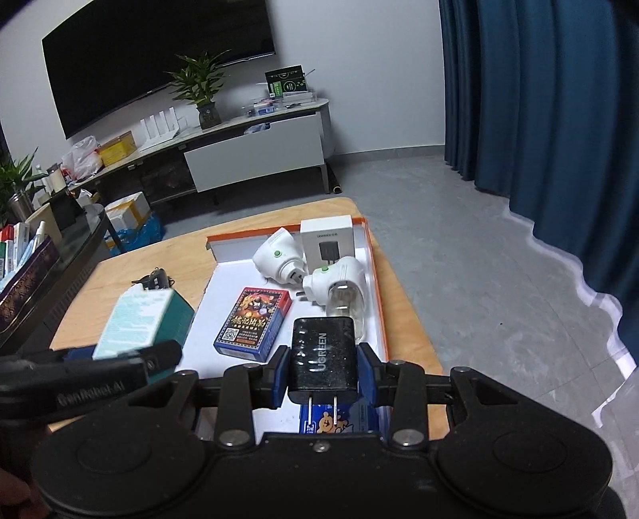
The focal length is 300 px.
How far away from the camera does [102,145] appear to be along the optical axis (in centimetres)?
121.7

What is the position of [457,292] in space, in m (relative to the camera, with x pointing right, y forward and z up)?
(0.408, 0.833, -0.038)

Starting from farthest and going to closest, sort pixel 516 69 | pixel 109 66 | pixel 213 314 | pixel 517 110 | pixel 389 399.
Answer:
pixel 109 66 → pixel 517 110 → pixel 516 69 → pixel 213 314 → pixel 389 399

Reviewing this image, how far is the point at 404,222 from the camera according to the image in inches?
45.69

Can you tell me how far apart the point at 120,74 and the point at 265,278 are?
65.40 inches

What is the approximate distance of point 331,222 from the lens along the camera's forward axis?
12.80 inches

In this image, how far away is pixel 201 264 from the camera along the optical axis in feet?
1.471

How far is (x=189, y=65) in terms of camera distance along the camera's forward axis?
101.3 centimetres

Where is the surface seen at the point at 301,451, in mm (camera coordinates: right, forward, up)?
(-4, 53, -35)

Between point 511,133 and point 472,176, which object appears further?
point 472,176

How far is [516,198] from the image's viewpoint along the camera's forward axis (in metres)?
1.049

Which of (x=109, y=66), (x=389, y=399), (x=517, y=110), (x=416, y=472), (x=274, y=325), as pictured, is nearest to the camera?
(x=416, y=472)

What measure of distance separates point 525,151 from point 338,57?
1037mm

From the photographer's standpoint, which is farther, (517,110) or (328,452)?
(517,110)

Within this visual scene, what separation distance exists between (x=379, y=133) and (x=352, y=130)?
0.163 m

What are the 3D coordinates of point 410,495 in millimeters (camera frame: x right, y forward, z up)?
(15, 40, -38)

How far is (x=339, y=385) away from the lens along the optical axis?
0.391ft

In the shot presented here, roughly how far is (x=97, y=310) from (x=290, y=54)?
1487 mm

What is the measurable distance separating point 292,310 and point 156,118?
1599 millimetres

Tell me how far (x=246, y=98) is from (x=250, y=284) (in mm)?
1418

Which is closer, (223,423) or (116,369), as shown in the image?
(223,423)

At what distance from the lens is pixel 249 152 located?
117.6 cm

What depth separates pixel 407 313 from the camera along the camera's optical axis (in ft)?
1.032
